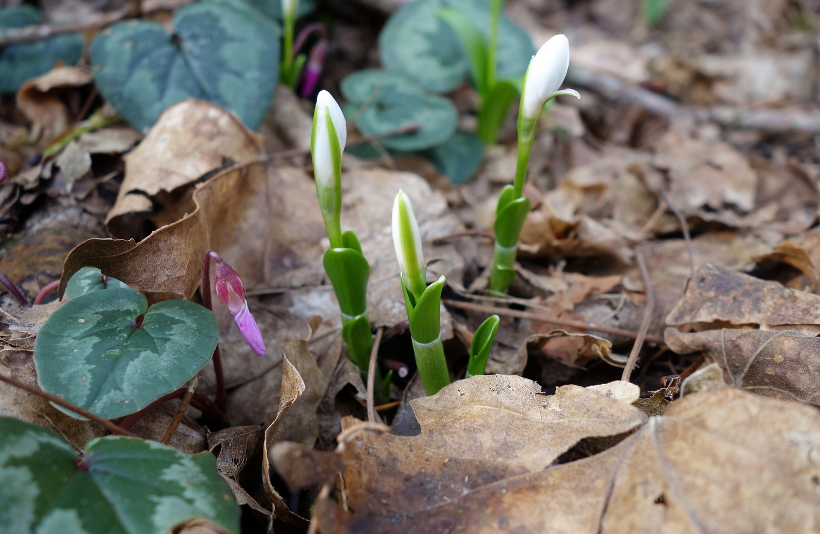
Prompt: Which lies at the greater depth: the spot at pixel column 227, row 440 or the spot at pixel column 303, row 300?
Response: The spot at pixel column 303, row 300.

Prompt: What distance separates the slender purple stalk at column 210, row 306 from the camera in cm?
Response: 13.8 centimetres.

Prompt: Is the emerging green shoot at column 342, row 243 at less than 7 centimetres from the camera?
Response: Nope.

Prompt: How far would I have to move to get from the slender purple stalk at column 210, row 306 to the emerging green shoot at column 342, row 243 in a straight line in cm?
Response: 3.3 centimetres.

